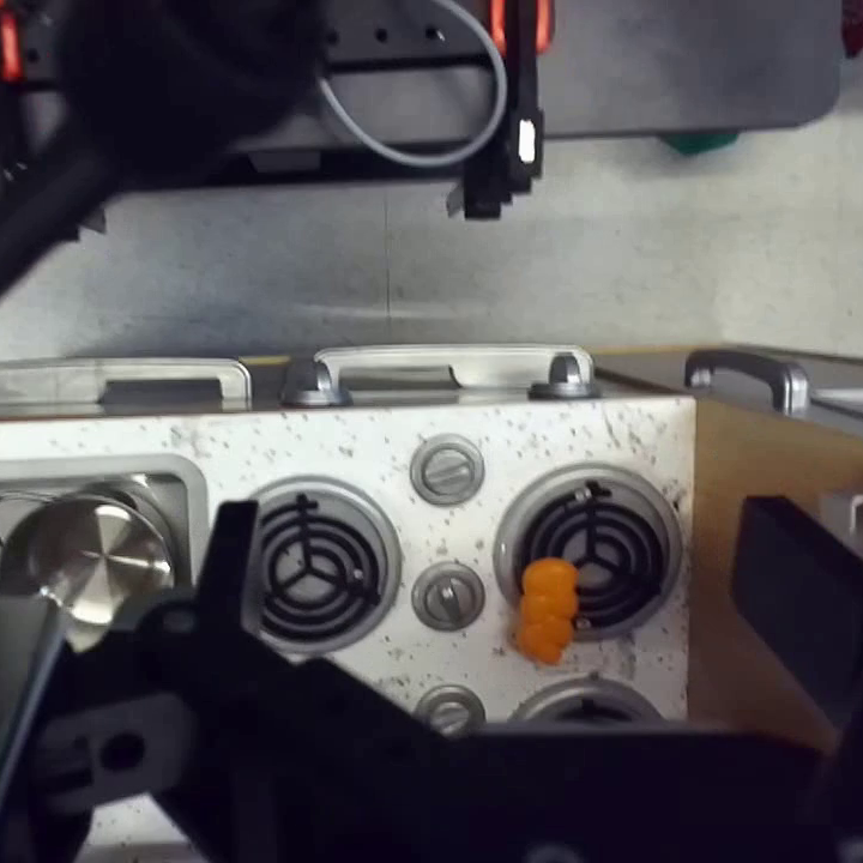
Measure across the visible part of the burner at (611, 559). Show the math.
True span ~ 13.3 cm
Edges: (513, 505), (670, 591)
Span in pixels = sqrt((670 - 513)**2 + (591 - 505)**2) = 179 px
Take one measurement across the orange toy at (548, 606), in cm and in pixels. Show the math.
True span ~ 7.9 cm
Edges: (540, 662), (556, 558)
Span in pixels = sqrt((556 - 540)**2 + (662 - 558)**2) = 105 px
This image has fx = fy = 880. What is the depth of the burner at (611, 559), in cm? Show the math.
Depth = focal length * true span / span in pixels = 880 * 13.3 / 179 = 65.4 cm
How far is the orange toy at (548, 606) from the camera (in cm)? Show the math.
Depth = focal length * true span / span in pixels = 880 * 7.9 / 105 = 66.2 cm
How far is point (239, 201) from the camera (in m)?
1.211
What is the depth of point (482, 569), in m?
0.664
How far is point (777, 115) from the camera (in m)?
0.483
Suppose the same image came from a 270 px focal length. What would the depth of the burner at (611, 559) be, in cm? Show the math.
Depth = focal length * true span / span in pixels = 270 * 13.3 / 179 = 20.1 cm
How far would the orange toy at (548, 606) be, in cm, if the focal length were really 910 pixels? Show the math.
Depth = focal length * true span / span in pixels = 910 * 7.9 / 105 = 68.5 cm
